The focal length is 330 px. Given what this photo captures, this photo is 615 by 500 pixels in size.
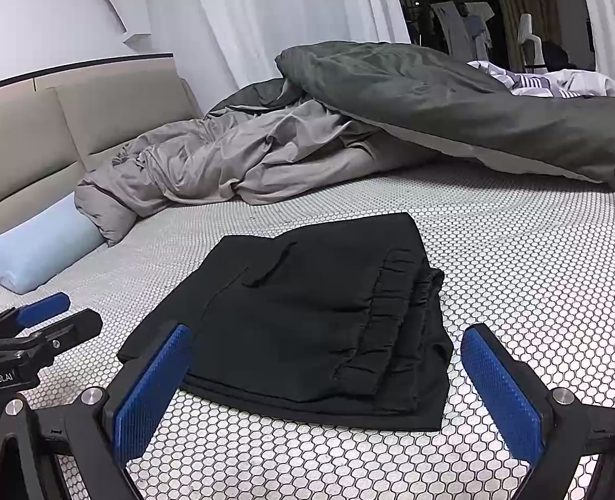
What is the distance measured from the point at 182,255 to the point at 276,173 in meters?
0.335

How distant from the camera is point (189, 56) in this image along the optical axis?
5.826 feet

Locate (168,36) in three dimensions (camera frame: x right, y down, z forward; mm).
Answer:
(-967, -1424, 1702)

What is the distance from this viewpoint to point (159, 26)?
1663mm

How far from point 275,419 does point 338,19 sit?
196.2cm

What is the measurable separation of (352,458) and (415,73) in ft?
2.747

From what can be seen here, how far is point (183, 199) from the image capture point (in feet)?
3.104

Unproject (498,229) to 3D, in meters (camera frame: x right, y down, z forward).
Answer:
(0.276, -0.026, 0.409)

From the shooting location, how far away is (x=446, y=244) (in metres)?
0.419

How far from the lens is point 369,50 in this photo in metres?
0.898

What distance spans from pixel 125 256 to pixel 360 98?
68.9 centimetres

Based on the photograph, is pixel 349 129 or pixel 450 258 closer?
pixel 450 258

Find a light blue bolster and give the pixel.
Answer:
[43, 250]

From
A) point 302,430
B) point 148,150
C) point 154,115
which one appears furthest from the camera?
point 154,115

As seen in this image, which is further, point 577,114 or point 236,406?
point 577,114

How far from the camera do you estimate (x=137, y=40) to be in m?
1.587

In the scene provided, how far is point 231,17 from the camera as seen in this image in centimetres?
161.8

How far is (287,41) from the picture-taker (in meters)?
1.665
